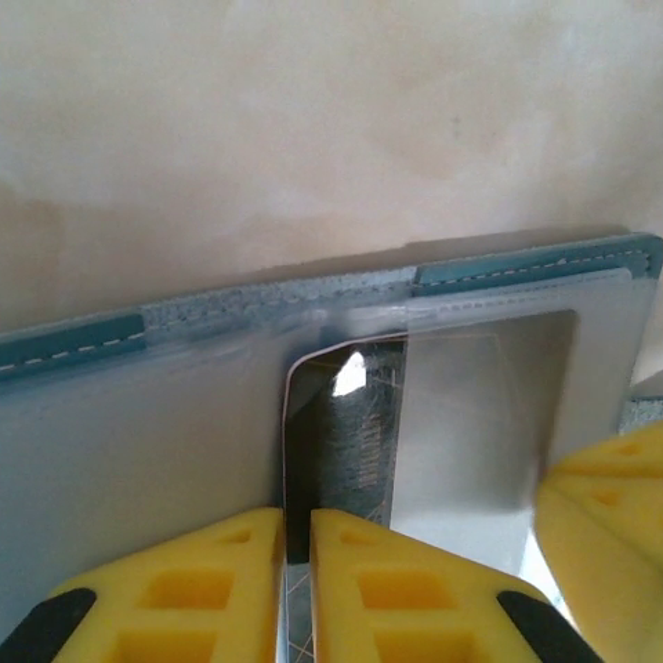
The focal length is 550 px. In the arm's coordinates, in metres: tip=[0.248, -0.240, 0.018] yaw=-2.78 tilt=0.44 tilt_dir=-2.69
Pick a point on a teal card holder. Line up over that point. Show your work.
Teal card holder: at (36, 470)
Going straight down, the gripper lands at: (295, 534)
Gap right in the image ≈ -0.037 m
Gap up in the image ≈ 0.024 m
Image right, in the arm's axes = (cos(yaw), sin(yaw)) = (cos(-2.78), sin(-2.78)) = (-0.935, -0.354)
Image up, in the arm's axes = (-sin(yaw), cos(yaw)) = (0.354, -0.935)
Move = gap right * image right + gap up * image up = -0.037 * (-0.935, -0.354) + 0.024 * (0.354, -0.935) = (0.043, -0.009) m
Target = tip + move = (0.248, -0.240) + (0.043, -0.009) = (0.291, -0.249) m
Length of the move = sqrt(0.043^2 + (-0.009)^2) = 0.044 m
Lined up before moving (within 0.02 m)? 0.044 >= 0.02, so no
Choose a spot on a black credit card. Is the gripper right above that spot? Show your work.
Black credit card: at (343, 442)
Going straight down, the gripper lands at: (295, 534)
Gap right in the image ≈ 0.009 m
Gap up in the image ≈ 0.017 m
Image right, in the arm's axes = (cos(yaw), sin(yaw)) = (cos(-2.78), sin(-2.78)) = (-0.935, -0.354)
Image up, in the arm's axes = (-sin(yaw), cos(yaw)) = (0.354, -0.935)
Move = gap right * image right + gap up * image up = 0.009 * (-0.935, -0.354) + 0.017 * (0.354, -0.935) = (-0.002, -0.019) m
Target = tip + move = (0.248, -0.240) + (-0.002, -0.019) = (0.246, -0.259) m
Length of the move = sqrt((-0.002)^2 + (-0.019)^2) = 0.019 m
Lined up (within 0.02 m)? 0.019 < 0.02, so yes
